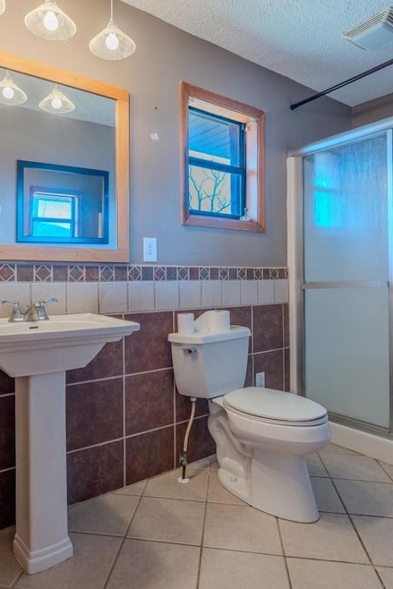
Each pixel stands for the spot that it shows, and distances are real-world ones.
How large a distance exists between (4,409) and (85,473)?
47 cm

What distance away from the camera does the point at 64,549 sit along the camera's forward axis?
1.22 m

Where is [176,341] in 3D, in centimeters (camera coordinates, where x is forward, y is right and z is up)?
(172, -10, -22)

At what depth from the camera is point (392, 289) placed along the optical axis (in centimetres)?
209

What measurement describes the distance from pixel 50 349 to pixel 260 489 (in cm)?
107

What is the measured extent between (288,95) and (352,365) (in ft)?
5.70

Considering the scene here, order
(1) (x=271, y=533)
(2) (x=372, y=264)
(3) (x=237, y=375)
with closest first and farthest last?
(1) (x=271, y=533) < (3) (x=237, y=375) < (2) (x=372, y=264)

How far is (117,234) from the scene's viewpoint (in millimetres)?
1640

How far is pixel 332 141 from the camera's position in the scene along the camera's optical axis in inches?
88.1

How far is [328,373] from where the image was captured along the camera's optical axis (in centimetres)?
237

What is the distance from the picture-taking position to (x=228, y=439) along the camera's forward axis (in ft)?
5.81

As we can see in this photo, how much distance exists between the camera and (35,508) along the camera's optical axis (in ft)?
3.80

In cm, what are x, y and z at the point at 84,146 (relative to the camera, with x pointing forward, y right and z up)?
(158, -49, 65)

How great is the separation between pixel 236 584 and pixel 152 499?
1.77 ft

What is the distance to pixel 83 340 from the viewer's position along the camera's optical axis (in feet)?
3.65

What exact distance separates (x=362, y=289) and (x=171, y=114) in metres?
1.43

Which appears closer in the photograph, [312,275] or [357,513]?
[357,513]

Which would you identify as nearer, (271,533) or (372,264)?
(271,533)

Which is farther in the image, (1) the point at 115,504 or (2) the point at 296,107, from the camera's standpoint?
(2) the point at 296,107

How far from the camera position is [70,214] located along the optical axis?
1.54 meters

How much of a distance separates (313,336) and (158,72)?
69.1 inches

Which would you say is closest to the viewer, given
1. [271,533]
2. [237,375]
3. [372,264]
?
[271,533]

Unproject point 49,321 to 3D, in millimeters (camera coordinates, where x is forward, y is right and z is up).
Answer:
(1367, -567, -106)
